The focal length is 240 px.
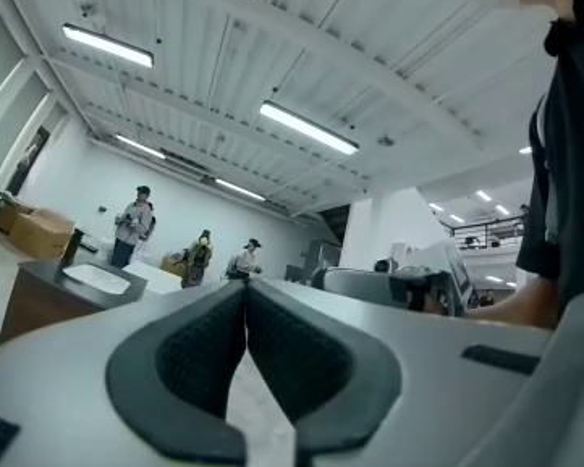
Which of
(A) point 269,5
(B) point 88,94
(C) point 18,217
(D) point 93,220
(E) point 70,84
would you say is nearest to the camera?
(A) point 269,5

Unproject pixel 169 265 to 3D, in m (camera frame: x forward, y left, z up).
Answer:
(4.757, 2.498, -0.770)

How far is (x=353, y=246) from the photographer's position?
4240mm

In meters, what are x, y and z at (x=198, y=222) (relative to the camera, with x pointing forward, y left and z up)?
(4.918, 1.957, 0.185)

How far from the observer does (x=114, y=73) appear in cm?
228.7

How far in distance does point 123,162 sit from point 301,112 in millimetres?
3916

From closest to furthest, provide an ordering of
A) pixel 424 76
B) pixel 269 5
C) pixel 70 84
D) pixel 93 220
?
pixel 269 5, pixel 424 76, pixel 70 84, pixel 93 220

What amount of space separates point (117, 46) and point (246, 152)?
9.088ft

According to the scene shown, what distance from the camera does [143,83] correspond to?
2.49m

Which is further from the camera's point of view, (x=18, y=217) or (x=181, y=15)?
(x=18, y=217)

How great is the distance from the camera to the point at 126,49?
1.53m

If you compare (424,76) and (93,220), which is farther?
(93,220)

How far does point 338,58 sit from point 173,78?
2.10 metres

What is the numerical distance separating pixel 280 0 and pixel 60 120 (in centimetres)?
480.4

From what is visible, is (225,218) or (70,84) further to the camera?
(225,218)

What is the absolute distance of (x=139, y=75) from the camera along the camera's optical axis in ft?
7.74

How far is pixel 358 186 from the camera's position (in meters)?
3.98

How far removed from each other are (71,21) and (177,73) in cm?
156.2

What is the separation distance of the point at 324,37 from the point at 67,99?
15.599 feet

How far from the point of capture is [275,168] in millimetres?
4473

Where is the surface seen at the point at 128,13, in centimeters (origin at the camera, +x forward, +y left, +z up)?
(138.6, 155.6, 209.0)

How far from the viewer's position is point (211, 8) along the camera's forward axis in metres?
1.37

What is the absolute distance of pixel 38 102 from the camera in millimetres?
2337
